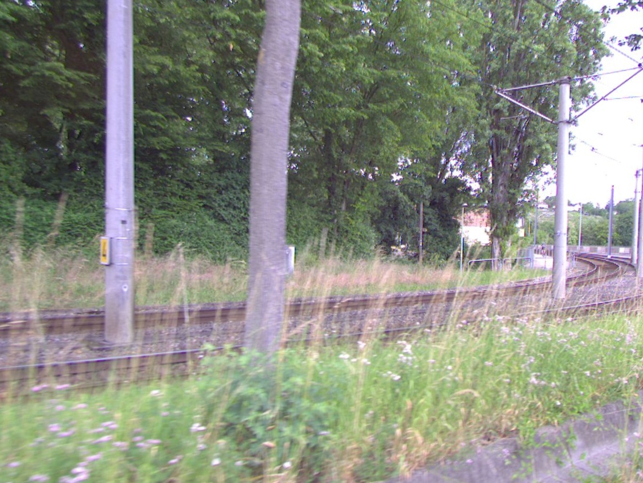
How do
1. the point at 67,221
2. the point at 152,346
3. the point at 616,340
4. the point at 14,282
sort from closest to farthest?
the point at 616,340 < the point at 152,346 < the point at 14,282 < the point at 67,221

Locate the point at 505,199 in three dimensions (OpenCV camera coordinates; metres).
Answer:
(11.07, -2.41, 33.80)

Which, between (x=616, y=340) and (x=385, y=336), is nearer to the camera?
(x=616, y=340)

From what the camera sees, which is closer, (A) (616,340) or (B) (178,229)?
(A) (616,340)

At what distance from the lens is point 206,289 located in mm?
15346

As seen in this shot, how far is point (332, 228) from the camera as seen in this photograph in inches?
934

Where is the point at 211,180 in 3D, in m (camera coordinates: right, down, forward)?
(-3.60, -1.91, 19.05)

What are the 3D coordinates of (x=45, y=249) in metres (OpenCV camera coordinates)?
(-7.43, 0.21, 15.80)

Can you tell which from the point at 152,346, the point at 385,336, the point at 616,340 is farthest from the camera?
the point at 385,336

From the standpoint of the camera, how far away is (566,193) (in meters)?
17.7

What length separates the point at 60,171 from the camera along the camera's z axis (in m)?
17.3

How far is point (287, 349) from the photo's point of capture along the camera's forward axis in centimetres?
855

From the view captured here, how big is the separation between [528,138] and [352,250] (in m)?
13.6

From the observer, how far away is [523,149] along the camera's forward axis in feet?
109

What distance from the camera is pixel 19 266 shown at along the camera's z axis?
47.9ft

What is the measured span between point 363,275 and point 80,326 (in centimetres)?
1138

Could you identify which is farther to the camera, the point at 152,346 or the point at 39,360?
the point at 152,346

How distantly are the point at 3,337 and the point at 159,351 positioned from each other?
8.41ft

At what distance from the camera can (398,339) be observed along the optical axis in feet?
32.2

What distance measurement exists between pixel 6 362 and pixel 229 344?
275 centimetres

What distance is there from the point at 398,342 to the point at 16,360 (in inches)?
216

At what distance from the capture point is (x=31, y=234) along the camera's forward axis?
15.6 meters

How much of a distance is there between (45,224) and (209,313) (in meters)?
7.37
